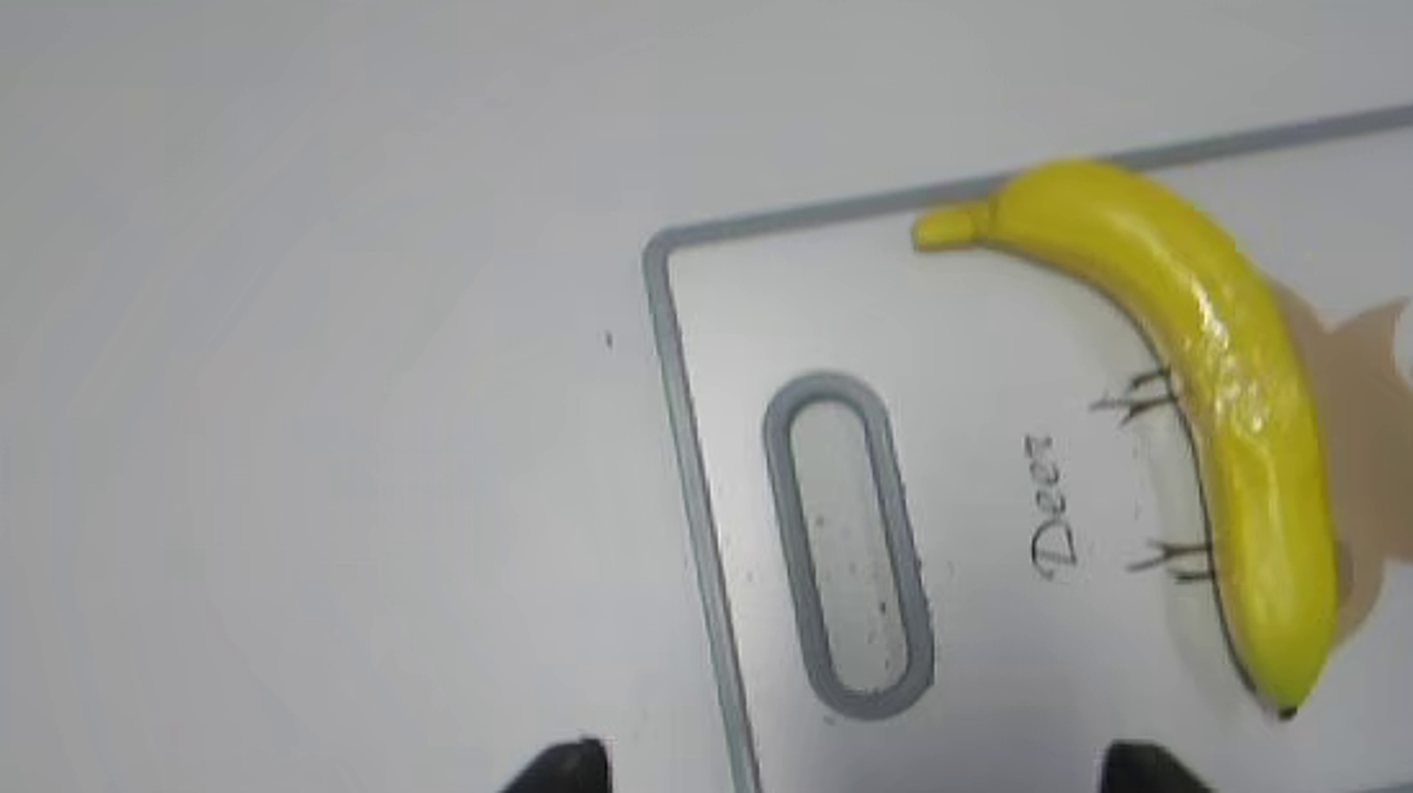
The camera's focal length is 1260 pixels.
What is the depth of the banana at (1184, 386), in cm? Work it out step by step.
True size ≈ 15.2 cm
Edges: (1024, 175), (1337, 587)
Apparent size = √((1337 − 1024)² + (587 − 175)²) = 517 px
Depth = focal length × true size / apparent size = 1260 × 15.2 / 517 = 37.0 cm
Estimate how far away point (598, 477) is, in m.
0.402
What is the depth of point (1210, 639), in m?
0.389
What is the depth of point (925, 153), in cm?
41.1
